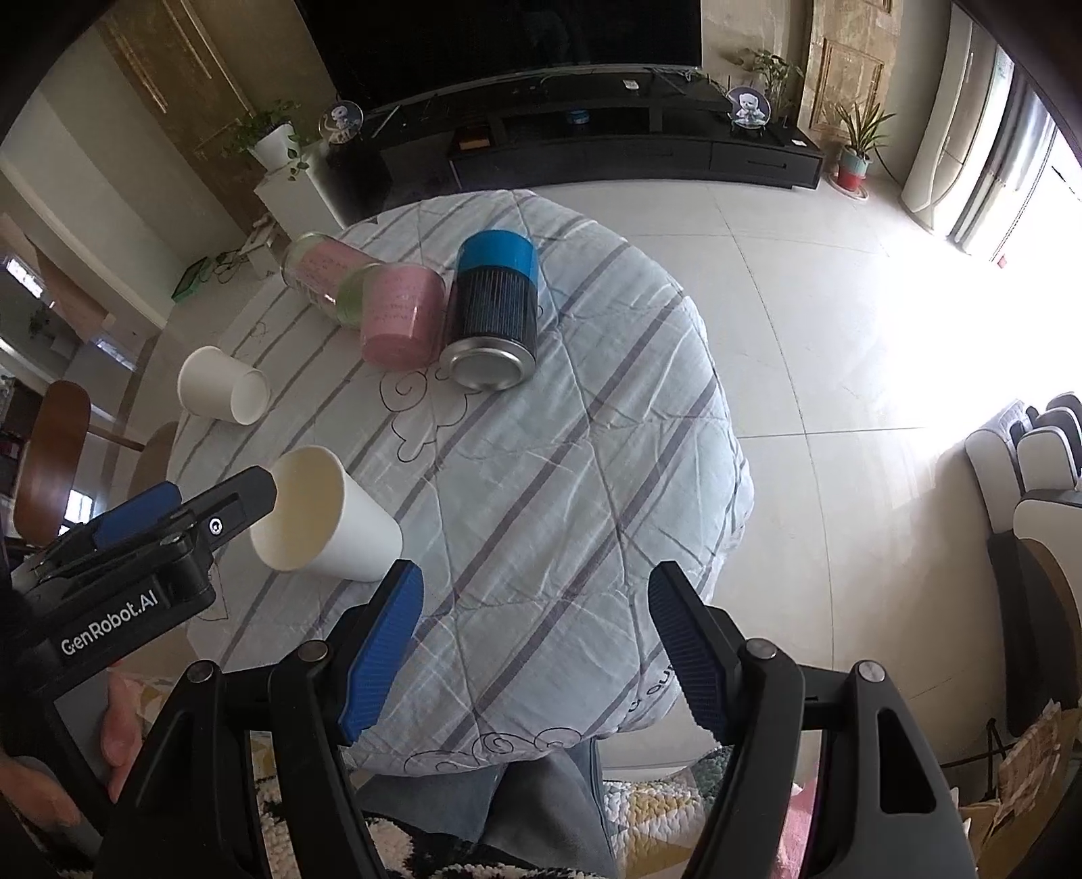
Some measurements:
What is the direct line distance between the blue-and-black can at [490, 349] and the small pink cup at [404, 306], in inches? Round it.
~3 inches
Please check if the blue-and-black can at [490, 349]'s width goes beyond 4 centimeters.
yes
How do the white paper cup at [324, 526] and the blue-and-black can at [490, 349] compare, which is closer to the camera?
the white paper cup
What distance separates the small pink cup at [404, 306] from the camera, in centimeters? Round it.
~28 centimeters
